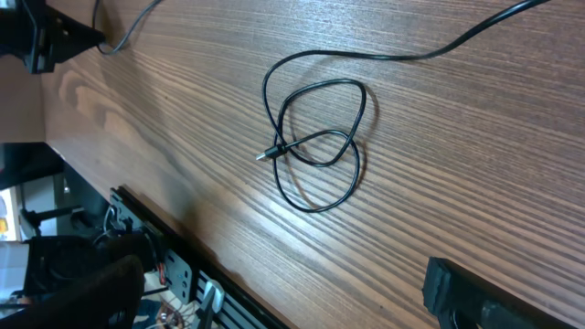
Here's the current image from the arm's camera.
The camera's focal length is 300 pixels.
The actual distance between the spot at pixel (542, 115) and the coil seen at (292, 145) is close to 0.18 m.
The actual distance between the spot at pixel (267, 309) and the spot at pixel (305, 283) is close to 0.08 m.
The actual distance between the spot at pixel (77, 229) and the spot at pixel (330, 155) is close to 2.19 m.
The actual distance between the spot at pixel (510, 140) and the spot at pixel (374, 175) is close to 0.09 m.
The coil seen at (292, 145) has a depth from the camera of 0.27 m.
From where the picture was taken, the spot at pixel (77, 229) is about 1.89 m away.
